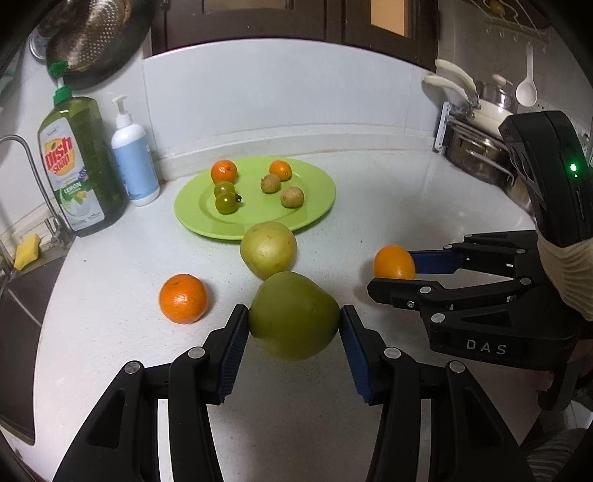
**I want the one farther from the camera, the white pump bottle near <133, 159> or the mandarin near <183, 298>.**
the white pump bottle

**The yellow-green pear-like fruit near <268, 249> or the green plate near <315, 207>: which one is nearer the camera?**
the yellow-green pear-like fruit

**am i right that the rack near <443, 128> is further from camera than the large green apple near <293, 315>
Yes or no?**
yes

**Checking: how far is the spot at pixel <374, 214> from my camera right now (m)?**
0.288 metres

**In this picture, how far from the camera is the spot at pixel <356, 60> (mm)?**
339 millimetres

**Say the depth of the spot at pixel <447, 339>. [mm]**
79 millimetres

